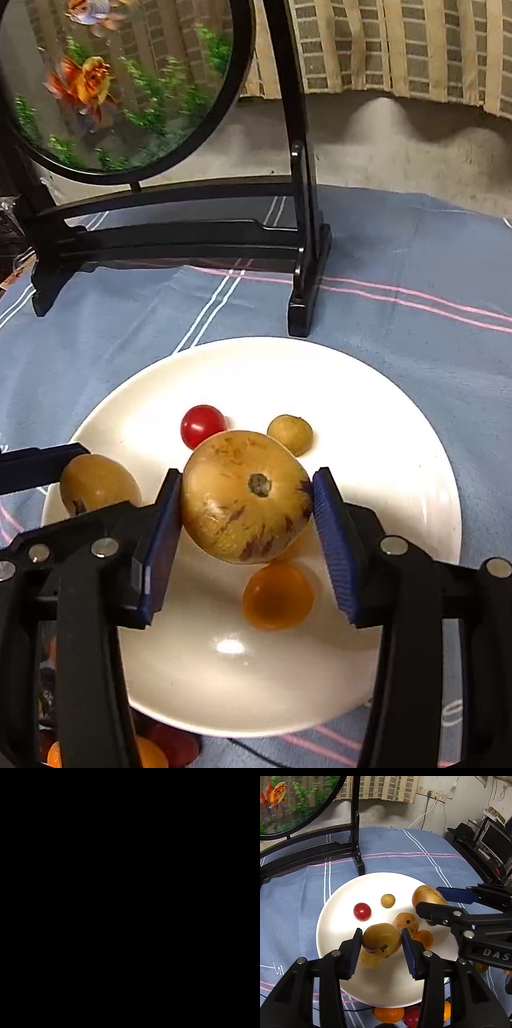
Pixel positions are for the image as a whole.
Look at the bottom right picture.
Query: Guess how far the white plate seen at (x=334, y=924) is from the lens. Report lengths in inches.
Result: Approximately 7.7 inches
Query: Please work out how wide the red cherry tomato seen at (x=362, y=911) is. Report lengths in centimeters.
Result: Approximately 3.1 centimeters
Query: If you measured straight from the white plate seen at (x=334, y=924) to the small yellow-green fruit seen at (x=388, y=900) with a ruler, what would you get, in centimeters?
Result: Approximately 10.8 centimeters
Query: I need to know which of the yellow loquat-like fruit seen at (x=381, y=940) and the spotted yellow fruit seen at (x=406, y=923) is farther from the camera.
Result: The spotted yellow fruit
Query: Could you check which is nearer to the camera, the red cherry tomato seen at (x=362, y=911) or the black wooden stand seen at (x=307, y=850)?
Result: The red cherry tomato
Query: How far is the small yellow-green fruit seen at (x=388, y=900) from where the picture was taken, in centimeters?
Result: Approximately 22.8 centimeters
